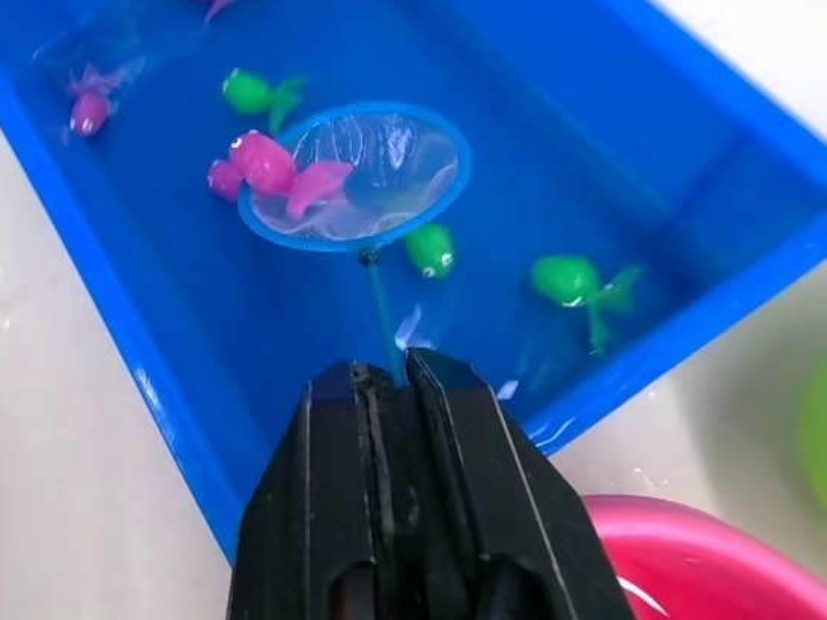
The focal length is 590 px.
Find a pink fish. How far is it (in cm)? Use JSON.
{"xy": [321, 182], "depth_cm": 19.4}
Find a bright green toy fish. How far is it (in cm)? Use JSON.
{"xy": [567, 280], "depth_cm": 19.8}
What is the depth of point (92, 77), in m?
0.274
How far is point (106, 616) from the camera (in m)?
0.226
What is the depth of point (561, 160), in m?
0.221
